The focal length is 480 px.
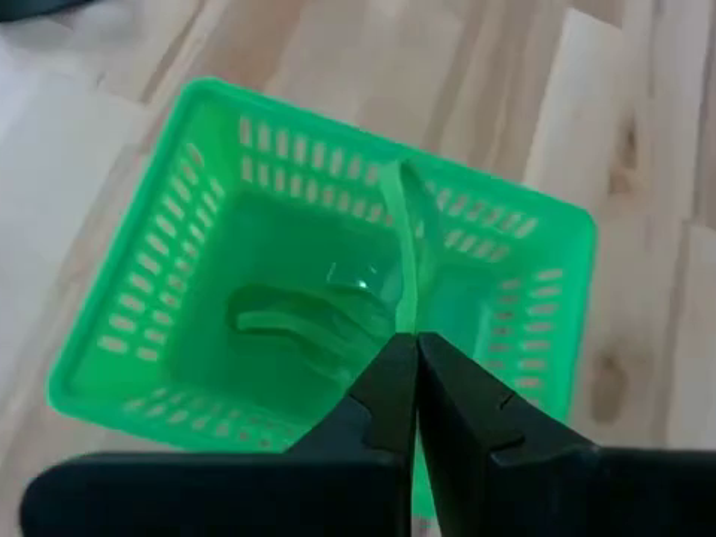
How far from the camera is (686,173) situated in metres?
0.252

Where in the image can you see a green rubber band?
[407,237]

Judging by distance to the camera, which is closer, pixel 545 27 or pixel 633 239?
pixel 633 239

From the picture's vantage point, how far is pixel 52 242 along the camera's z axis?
0.652 ft

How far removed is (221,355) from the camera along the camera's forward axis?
0.194 m

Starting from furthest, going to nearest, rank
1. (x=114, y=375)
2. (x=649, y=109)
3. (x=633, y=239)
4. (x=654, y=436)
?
(x=649, y=109) → (x=633, y=239) → (x=654, y=436) → (x=114, y=375)

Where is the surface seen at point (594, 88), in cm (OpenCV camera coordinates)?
(12.8, -9.8, 25.7)

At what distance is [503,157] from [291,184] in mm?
109

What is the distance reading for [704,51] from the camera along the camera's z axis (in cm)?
27.6

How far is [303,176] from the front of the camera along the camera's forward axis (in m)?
0.193

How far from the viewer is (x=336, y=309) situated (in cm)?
20.3

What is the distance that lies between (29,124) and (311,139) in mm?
130

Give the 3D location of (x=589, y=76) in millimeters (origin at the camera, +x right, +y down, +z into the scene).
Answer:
(127, -105, 259)

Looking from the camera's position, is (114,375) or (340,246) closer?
(114,375)

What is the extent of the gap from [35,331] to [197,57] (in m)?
0.139

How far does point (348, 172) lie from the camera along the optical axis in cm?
18.4

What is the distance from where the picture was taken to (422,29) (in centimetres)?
25.1

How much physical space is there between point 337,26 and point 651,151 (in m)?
0.178
